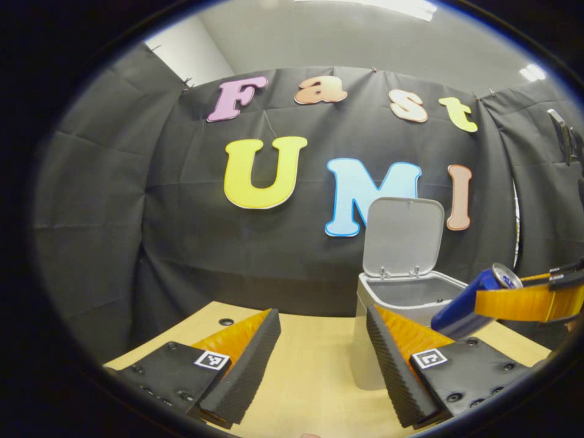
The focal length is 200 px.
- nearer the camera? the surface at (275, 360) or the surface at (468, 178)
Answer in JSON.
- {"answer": "surface at (275, 360)"}
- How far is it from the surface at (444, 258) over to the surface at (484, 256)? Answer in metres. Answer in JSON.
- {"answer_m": 0.295}
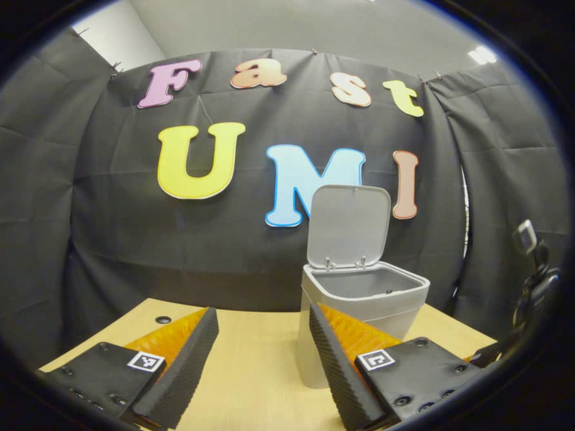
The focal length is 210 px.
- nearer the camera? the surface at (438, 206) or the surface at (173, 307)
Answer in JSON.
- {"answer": "surface at (173, 307)"}
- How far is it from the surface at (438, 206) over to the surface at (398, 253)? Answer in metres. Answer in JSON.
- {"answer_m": 0.360}
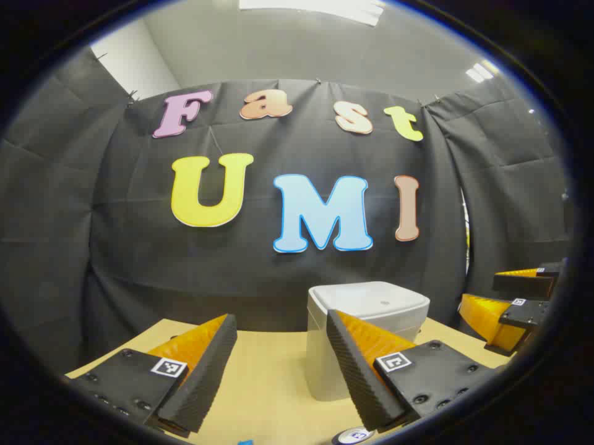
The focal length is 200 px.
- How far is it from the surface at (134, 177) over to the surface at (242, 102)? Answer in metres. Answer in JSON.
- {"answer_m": 0.692}
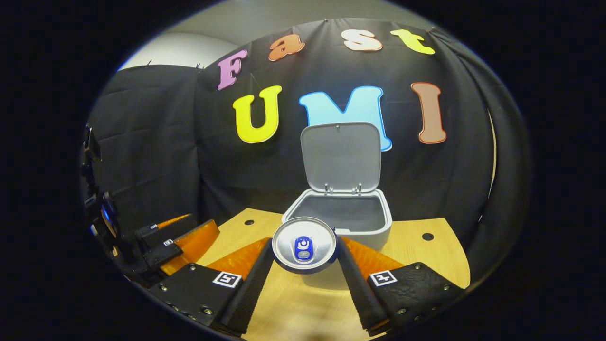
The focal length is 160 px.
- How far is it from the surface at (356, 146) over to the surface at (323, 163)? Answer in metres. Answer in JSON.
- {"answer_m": 0.097}
